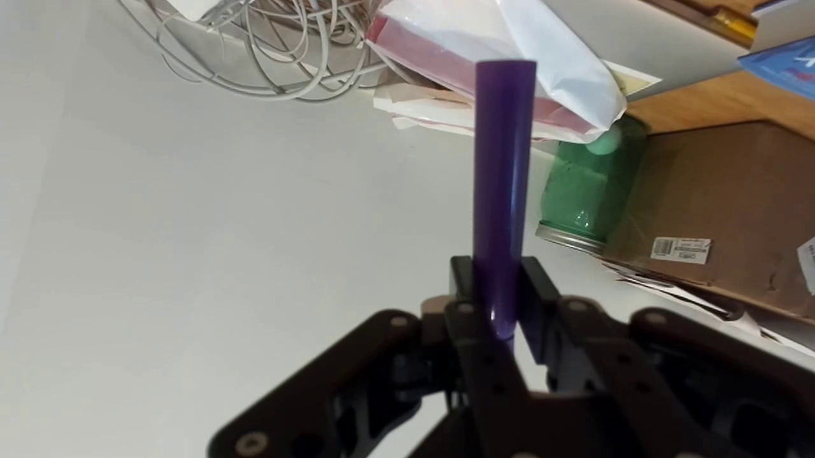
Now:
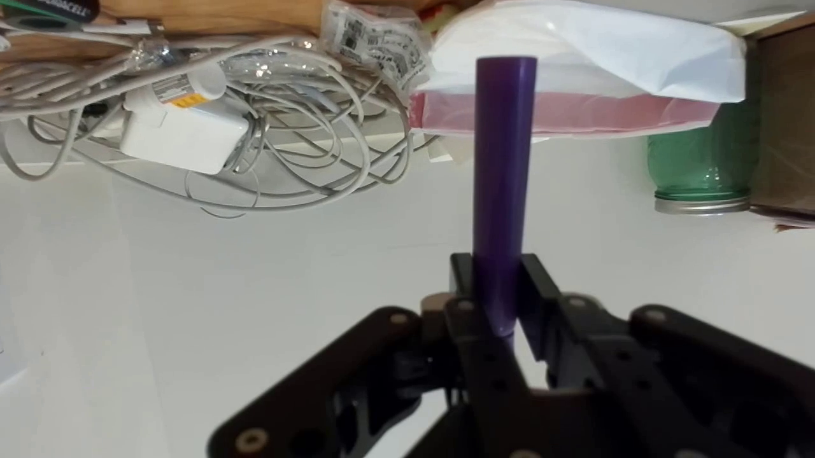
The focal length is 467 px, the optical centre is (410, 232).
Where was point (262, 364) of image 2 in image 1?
[148, 226]
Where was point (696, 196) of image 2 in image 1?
[568, 228]
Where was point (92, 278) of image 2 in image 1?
[31, 67]
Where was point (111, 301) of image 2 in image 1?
[37, 98]
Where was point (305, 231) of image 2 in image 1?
[243, 126]
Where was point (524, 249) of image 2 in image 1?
[421, 224]
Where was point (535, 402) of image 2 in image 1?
on the gripper
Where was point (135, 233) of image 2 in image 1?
[90, 56]
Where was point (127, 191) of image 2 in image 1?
[101, 17]
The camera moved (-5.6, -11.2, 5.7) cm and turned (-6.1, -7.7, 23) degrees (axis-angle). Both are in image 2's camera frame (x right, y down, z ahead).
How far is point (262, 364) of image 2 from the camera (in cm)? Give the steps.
Same point in image 1: (148, 226)
Lens distortion: small
With the camera's turn undone = (148, 226) rotated by (6.1, 7.7, -23) degrees = (232, 264)
Shift in y = 264 - 364 = -100 px
Pixels from centre = 264 - 232 = 32 px
Depth = (focal length × move down - pixels from centre × move ahead) / shift = (467 × (-11.2) - 32 × 5.7) / (-100) = (-5230.4 - 182.4) / (-100) = -5412.8 / (-100) = 54.1 cm
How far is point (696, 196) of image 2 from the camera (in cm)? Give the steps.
Same point in image 1: (568, 228)
Lens distortion: small
With the camera's turn undone = (568, 228) rotated by (6.1, 7.7, -23) degrees = (617, 99)
Shift in y = 99 - 196 = -97 px
Pixels from centre = 99 - 232 = -133 px
Depth = (focal length × move down - pixels from centre × move ahead) / shift = (467 × (-11.2) - (-133) × 5.7) / (-97) = (-5230.4 - (-758.1)) / (-97) = -4472.3 / (-97) = 46.1 cm
